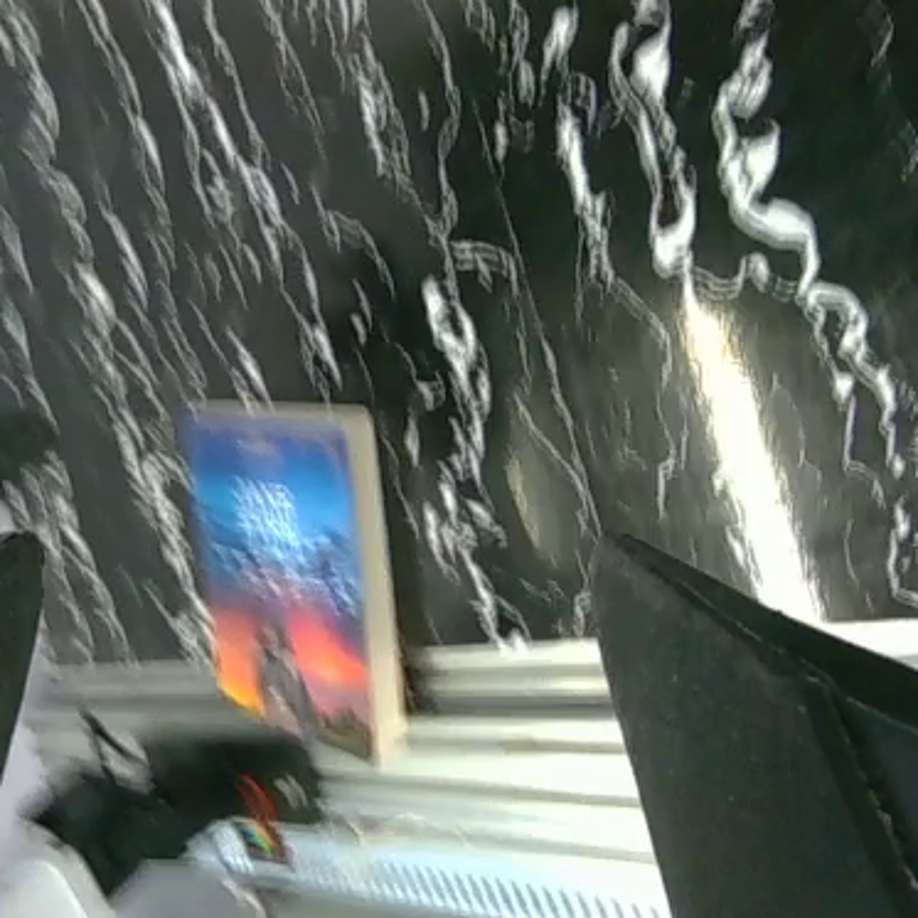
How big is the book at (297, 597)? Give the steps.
True size ≈ 21.7 cm
Edge pixels: (276, 406), (313, 742)
Size in the image = √((313 - 276)² + (742 - 406)²) = 338 px
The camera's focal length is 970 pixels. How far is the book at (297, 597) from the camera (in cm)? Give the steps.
Depth = focal length · true size / size in the image = 970 · 21.7 / 338 = 62.3 cm
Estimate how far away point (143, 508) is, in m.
0.74
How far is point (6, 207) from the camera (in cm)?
78.1
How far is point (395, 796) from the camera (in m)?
0.62
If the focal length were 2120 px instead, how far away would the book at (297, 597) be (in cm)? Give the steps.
Depth = focal length · true size / size in the image = 2120 · 21.7 / 338 = 136.1 cm
